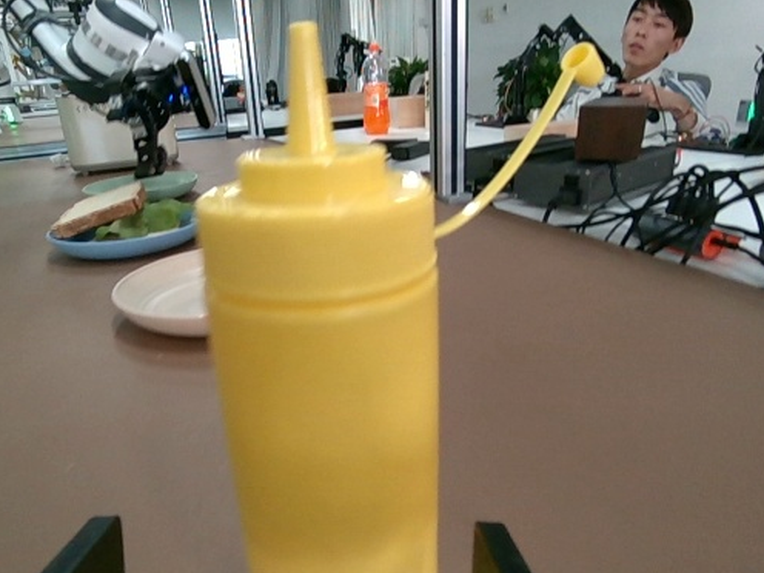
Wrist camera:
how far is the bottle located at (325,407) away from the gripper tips 48 millimeters.
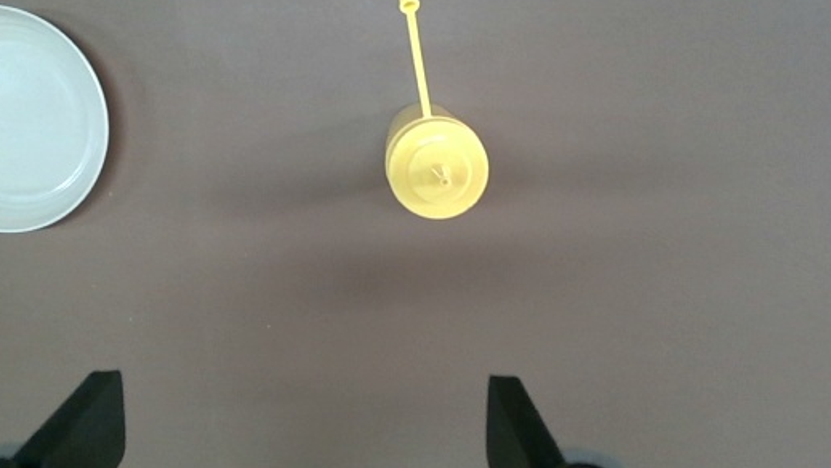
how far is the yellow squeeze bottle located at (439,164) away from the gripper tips 227 millimeters.
